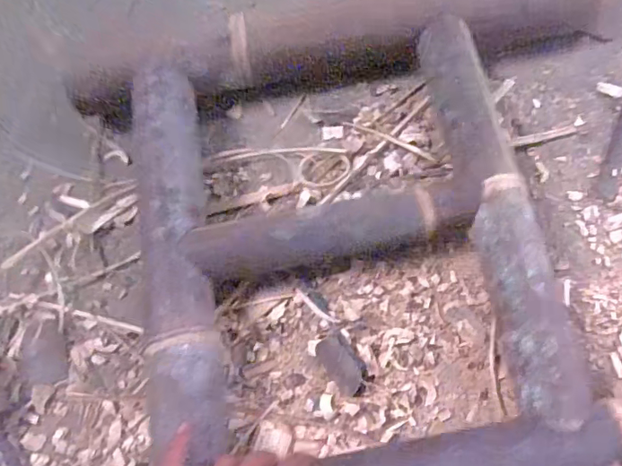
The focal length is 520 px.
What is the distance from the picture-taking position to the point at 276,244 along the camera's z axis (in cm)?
56.2

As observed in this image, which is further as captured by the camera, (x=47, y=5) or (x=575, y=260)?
(x=47, y=5)

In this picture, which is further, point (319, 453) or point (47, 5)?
point (47, 5)

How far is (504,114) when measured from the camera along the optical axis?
24.79 inches

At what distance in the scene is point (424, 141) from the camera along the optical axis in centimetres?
62.1

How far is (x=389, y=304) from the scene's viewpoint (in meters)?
0.550

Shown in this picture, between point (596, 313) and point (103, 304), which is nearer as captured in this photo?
point (596, 313)

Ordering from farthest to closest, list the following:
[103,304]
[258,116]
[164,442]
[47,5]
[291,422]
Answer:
[47,5], [258,116], [103,304], [291,422], [164,442]

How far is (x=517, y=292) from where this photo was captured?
18.15 inches

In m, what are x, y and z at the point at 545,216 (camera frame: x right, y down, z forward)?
(0.266, -0.019, 0.567)

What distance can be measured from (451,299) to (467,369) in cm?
7.6

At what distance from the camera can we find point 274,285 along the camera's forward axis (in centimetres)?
56.3

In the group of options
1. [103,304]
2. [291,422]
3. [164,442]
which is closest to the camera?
[164,442]

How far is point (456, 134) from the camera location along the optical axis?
550 mm

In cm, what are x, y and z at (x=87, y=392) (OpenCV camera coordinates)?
(-22.4, 16.4, 55.6)

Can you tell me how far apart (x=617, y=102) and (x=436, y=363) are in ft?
1.297

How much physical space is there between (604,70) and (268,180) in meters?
0.445

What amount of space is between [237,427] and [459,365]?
0.229m

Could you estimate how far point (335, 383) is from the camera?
1.705 ft

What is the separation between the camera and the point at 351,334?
1.747 ft

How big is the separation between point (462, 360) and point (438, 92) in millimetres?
295

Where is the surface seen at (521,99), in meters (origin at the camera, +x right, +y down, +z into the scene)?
(0.263, -0.166, 0.638)

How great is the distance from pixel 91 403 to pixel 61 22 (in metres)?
0.493
